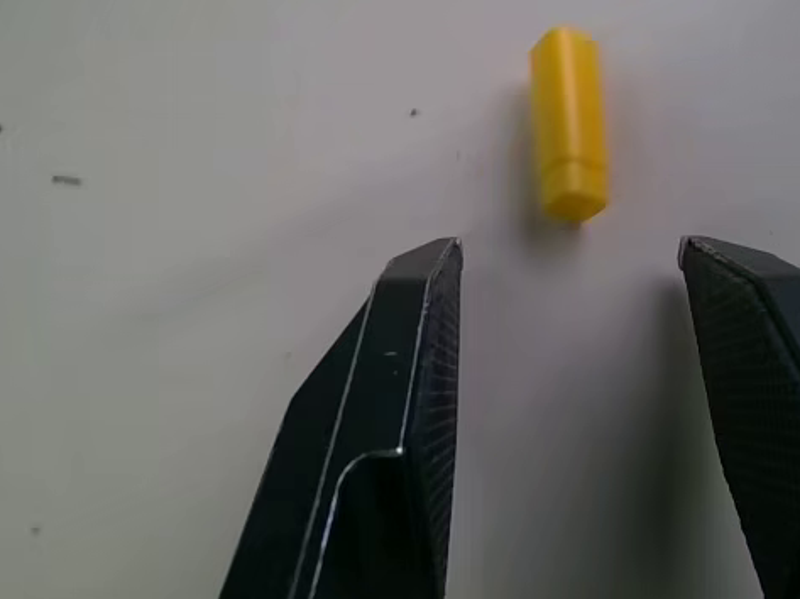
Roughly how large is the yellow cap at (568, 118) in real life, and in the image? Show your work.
Physical span ≈ 3.4 cm
Edge pixels: (562, 27), (575, 220)
Apparent span = √((575 - 562)² + (220 - 27)²) = 193 px
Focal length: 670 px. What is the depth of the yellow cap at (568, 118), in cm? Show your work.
Depth = focal length × physical span / apparent span = 670 × 3.4 / 193 = 11.8 cm
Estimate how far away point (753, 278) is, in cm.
7.6
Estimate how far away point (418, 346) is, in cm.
7.0
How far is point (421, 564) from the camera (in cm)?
6.7
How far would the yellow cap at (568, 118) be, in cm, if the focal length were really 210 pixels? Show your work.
Depth = focal length × physical span / apparent span = 210 × 3.4 / 193 = 3.7 cm
